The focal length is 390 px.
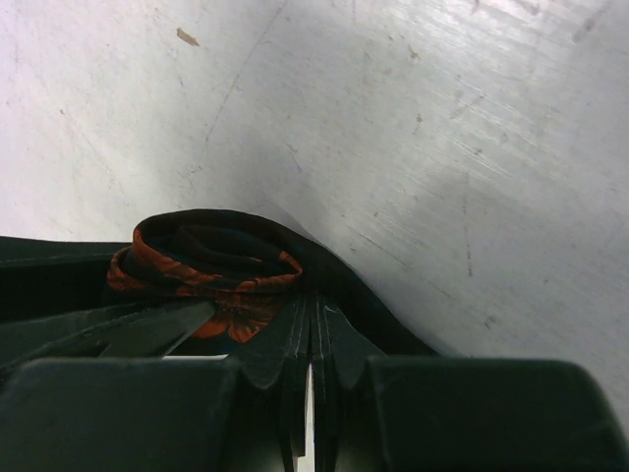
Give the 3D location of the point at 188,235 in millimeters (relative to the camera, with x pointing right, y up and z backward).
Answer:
(-39, 0, -120)

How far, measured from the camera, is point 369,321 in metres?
0.137

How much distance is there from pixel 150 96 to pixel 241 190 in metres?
0.062

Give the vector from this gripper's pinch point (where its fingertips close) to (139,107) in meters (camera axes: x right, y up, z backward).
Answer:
(-0.078, 0.078, -0.030)

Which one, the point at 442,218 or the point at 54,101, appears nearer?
the point at 442,218

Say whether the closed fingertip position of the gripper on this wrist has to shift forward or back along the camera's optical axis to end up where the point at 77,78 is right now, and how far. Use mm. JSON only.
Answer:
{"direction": "forward", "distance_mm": 51}

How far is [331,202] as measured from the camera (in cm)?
13.6

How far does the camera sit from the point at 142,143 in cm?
18.8

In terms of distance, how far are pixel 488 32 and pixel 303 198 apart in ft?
0.254

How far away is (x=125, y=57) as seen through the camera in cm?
17.1

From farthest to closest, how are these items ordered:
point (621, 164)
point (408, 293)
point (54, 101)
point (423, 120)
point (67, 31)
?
point (54, 101) > point (67, 31) > point (408, 293) > point (423, 120) > point (621, 164)

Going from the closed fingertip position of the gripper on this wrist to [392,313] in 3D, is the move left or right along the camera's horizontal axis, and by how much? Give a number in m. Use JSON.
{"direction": "right", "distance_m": 0.032}

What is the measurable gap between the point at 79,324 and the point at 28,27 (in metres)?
0.199

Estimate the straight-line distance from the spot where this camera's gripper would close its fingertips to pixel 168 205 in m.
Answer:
0.090

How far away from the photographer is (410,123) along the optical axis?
11.0cm

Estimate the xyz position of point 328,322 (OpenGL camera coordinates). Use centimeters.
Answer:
(0.4, -2.4, -10.5)

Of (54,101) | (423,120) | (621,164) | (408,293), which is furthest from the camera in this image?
(54,101)

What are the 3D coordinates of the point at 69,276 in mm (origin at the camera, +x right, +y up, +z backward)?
(-67, -12, -105)

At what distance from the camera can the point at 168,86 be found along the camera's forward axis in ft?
0.532

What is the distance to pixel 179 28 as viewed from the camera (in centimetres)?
14.6

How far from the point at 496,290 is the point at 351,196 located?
0.176ft

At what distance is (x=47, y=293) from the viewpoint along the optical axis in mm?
100

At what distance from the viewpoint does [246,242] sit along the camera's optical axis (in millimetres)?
130

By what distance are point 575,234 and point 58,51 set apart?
244mm

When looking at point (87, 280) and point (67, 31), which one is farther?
point (67, 31)

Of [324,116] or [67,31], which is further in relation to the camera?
[67,31]

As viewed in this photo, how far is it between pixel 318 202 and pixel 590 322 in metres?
0.088
